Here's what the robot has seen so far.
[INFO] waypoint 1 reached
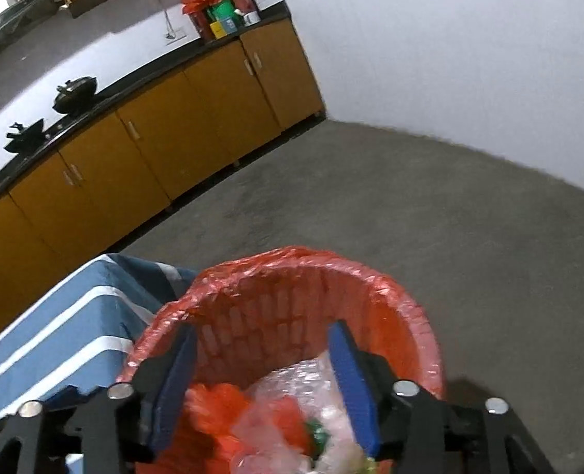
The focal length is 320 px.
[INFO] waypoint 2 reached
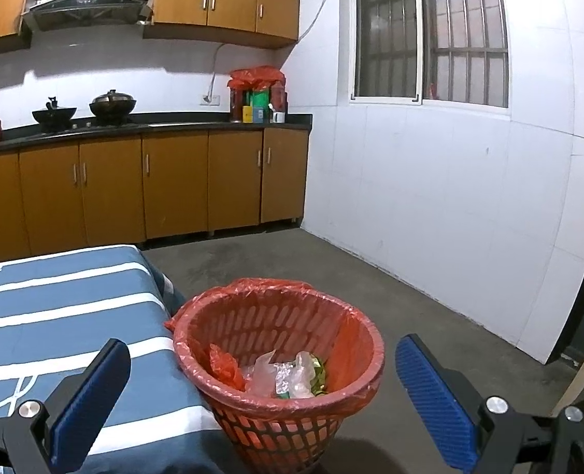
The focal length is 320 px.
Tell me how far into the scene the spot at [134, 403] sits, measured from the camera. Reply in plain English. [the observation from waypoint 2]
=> The camera sees the spot at [134, 403] at a depth of 26.6 centimeters.
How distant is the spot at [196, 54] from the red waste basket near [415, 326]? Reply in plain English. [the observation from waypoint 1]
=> Straight-line distance, the red waste basket near [415, 326] to the spot at [196, 54]: 176.7 centimeters.
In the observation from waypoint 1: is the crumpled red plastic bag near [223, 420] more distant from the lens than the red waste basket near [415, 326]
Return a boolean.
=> True
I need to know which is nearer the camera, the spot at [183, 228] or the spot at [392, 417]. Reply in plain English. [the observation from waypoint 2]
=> Comparing how far the spot at [183, 228] and the spot at [392, 417] are from the camera, the nearer is the spot at [392, 417].
